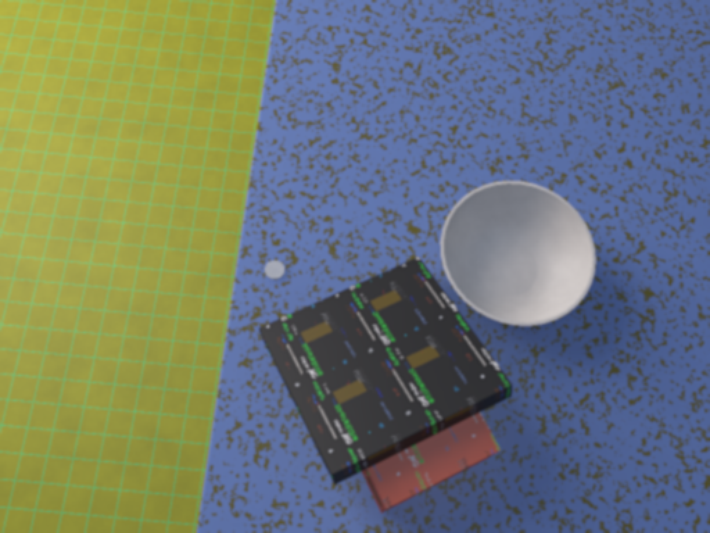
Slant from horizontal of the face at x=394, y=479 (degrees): 0
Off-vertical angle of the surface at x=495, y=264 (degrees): 90
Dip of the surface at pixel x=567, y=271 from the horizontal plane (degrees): 50
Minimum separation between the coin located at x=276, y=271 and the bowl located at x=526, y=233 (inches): 6.3
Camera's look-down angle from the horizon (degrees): 69
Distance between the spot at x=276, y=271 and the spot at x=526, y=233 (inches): 10.4
